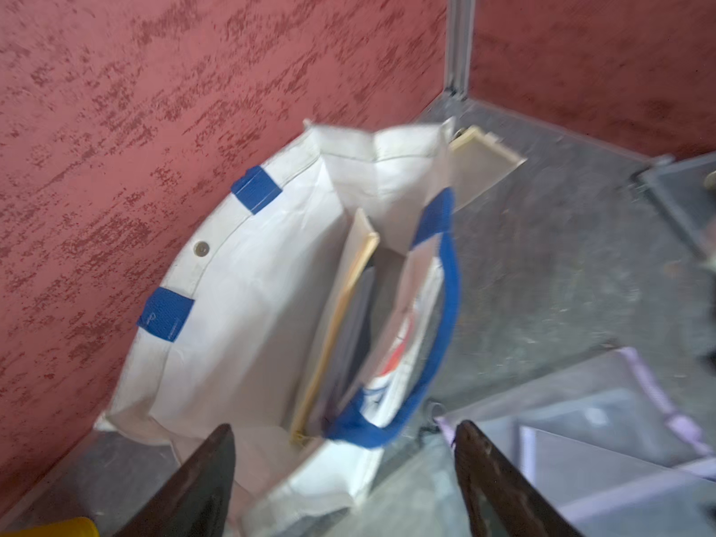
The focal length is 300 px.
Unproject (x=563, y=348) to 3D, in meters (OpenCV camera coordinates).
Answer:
(0.248, 0.091, 0.377)

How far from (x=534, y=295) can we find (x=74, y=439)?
71.6cm

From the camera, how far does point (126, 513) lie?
0.385 meters

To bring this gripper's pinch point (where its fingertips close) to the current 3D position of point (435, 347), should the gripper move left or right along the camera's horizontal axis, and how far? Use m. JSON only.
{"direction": "right", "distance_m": 0.088}

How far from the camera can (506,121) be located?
563 mm

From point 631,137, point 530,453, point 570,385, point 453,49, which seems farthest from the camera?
point 453,49

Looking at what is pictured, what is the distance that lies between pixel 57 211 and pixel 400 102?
0.546 m

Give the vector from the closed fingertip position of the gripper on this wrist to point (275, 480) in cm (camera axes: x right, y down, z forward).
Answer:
(-4.3, 6.2, 7.3)

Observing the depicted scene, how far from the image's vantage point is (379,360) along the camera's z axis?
7.67 inches

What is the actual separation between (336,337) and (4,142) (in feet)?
1.067

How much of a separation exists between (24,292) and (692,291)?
0.764 metres

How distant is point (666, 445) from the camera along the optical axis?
0.319 metres

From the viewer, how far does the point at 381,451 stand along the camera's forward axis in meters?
0.362

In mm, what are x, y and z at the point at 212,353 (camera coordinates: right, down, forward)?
(-146, 80, 296)

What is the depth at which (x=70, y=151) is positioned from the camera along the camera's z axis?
0.276 metres

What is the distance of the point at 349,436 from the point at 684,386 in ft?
1.278

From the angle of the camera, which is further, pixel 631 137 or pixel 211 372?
pixel 631 137

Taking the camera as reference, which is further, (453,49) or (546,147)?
(453,49)

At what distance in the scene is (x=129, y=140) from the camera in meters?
0.304

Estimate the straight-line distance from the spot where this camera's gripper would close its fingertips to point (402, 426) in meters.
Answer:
0.204

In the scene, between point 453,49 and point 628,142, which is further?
point 453,49

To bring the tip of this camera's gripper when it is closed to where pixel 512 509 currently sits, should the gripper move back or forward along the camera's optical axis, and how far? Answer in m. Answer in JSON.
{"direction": "back", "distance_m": 0.029}

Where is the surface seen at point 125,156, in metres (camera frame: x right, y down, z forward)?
(-0.248, -0.112, 0.309)

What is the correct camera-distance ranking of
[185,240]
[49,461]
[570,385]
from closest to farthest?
1. [570,385]
2. [185,240]
3. [49,461]

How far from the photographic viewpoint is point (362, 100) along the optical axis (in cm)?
51.1

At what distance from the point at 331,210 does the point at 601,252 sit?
36.9 centimetres

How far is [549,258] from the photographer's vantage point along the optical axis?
43.1 cm
